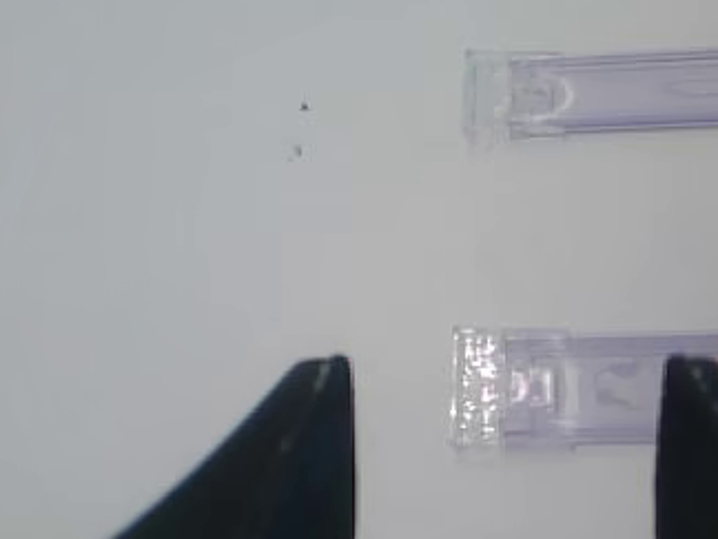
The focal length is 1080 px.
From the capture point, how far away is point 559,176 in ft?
1.218

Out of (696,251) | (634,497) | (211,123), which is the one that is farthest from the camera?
(211,123)

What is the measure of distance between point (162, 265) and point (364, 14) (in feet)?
0.416

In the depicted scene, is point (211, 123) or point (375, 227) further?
point (211, 123)

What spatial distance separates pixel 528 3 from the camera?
413 millimetres

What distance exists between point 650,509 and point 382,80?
0.607ft

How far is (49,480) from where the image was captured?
1.170ft

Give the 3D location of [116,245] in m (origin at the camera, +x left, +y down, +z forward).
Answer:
(0.084, -0.009, 0.395)

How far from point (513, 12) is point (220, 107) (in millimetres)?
118

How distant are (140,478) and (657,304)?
0.167m

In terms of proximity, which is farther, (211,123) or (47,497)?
(211,123)

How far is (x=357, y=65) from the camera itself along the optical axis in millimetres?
414

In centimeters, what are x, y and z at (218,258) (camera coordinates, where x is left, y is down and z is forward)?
(4.8, -0.4, 38.4)

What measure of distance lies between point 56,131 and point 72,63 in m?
0.034

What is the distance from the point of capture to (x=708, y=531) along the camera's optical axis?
9.5 cm

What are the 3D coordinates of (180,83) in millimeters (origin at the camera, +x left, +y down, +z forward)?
(69, -72, 428)

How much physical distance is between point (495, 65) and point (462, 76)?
0.044 feet

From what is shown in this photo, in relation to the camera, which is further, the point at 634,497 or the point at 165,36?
the point at 165,36

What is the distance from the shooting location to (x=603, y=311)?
34.3 centimetres

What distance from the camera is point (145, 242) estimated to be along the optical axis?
0.393 meters

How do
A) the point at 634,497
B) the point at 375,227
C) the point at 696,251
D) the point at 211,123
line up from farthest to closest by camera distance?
the point at 211,123 > the point at 375,227 > the point at 696,251 > the point at 634,497

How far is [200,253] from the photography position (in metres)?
0.386

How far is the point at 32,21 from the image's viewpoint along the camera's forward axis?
0.462 m
